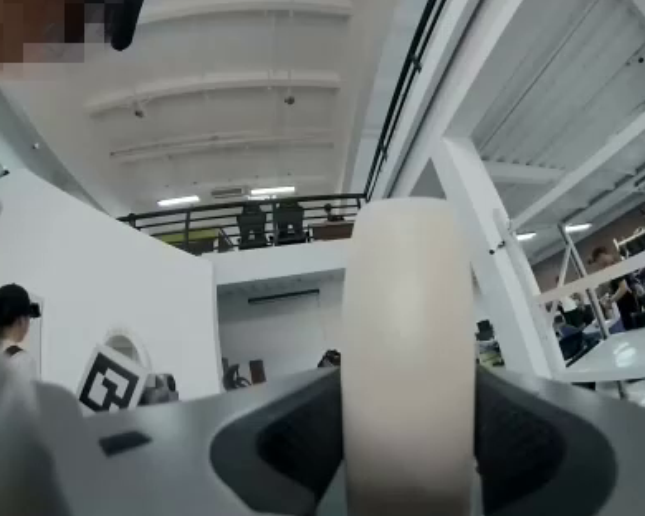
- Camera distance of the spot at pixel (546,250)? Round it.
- 4.1 m
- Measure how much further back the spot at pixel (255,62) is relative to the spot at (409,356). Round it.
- 4.3 m
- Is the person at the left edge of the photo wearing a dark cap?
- Yes, a dark cap.
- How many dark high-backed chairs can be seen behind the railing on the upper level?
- There are two dark high-backed chairs behind the railing.
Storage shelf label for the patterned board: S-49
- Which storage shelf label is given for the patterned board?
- The patterned board goes on the shelf labelled S-49.
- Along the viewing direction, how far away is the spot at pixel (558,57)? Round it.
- 0.9 m
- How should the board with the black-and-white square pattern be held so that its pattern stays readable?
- By its edges, without covering the pattern.
